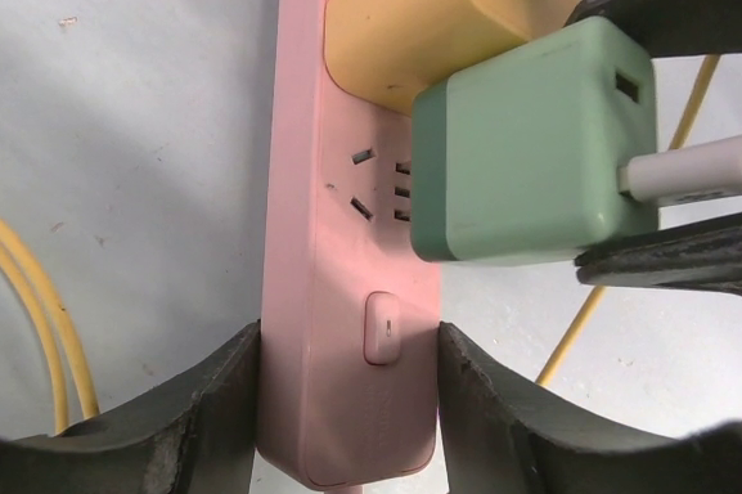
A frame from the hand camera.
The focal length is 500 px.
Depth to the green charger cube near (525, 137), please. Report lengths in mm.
93

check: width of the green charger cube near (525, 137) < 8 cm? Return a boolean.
true

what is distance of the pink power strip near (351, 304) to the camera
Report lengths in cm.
12.3

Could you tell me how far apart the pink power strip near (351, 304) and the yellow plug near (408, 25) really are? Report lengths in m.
0.063

